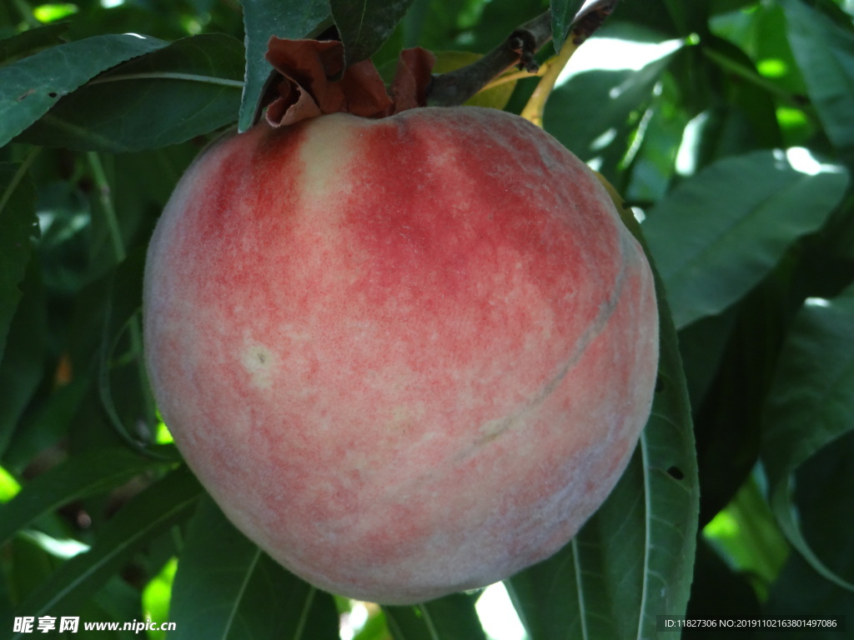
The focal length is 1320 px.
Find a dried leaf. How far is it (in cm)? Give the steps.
Location: (349, 87)
Opposite edges: (280, 82), (427, 83)
Size in the image = sqrt((427 - 280)^2 + (83 - 82)^2) = 147 px
True size ≈ 2.3 cm
Depth = focal length * true size / size in the image = 1320 * 2.3 / 147 = 20.7 cm
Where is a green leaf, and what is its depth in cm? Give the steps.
Location: (149, 99)
Opposite edges: (22, 140), (242, 68)
Size in the image = sqrt((242 - 22)^2 + (140 - 68)^2) = 231 px
True size ≈ 3.9 cm
Depth = focal length * true size / size in the image = 1320 * 3.9 / 231 = 22.3 cm
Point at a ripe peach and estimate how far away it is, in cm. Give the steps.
Location: (400, 346)
Opposite edges: (157, 235), (631, 448)
Size in the image = sqrt((631 - 157)^2 + (448 - 235)^2) = 520 px
True size ≈ 7.7 cm
Depth = focal length * true size / size in the image = 1320 * 7.7 / 520 = 19.5 cm
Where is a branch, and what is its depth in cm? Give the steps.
Location: (492, 64)
Opposite edges: (428, 104), (550, 27)
Size in the image = sqrt((550 - 428)^2 + (104 - 27)^2) = 144 px
True size ≈ 2.5 cm
Depth = focal length * true size / size in the image = 1320 * 2.5 / 144 = 22.9 cm
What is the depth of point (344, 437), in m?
0.191
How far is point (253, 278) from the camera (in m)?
0.194
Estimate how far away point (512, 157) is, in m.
0.205
